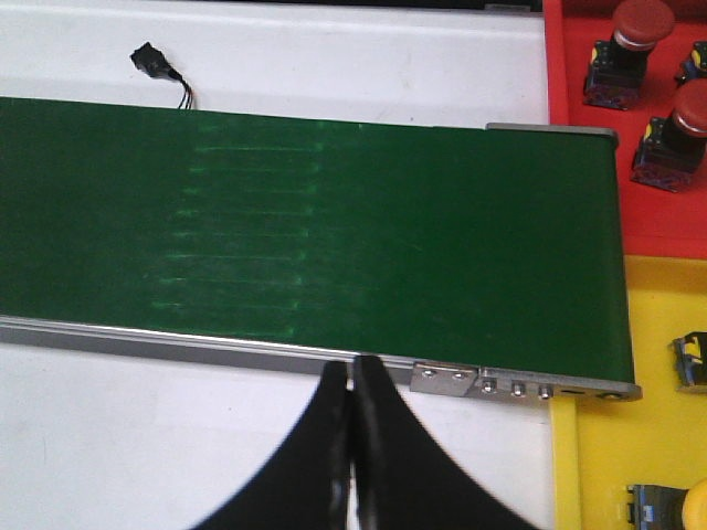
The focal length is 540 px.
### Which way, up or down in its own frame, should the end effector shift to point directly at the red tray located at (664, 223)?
To aim directly at the red tray located at (664, 223), the end effector must shift, in its own frame, down.

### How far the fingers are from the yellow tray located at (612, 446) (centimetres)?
26.8 cm from the fingertips.

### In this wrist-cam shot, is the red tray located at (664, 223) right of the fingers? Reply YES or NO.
YES.

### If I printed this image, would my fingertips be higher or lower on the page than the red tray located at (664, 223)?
The fingertips are lower in the image.

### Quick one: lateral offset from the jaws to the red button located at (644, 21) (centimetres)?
Estimate: 18.7 cm to the right.

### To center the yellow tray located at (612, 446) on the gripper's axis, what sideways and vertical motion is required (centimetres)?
Move 15.0 cm to the right and 14.9 cm down.

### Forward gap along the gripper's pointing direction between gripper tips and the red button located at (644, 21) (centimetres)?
Close to 29.1 cm.

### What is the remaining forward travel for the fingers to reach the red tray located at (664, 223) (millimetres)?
I'd say 266 mm.

